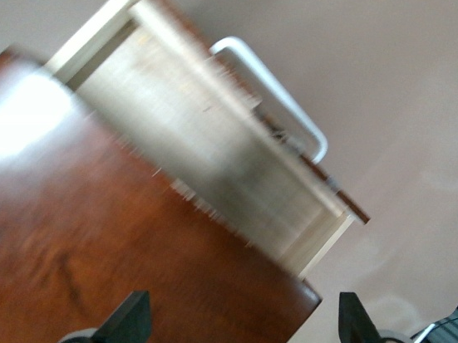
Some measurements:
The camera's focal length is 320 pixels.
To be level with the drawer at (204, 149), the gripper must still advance 201 millimetres.
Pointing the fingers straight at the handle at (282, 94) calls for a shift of 29 millimetres right and 138 millimetres up.
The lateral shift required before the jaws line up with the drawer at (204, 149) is 58 millimetres left.
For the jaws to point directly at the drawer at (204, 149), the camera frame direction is up.
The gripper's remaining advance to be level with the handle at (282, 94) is 208 millimetres.
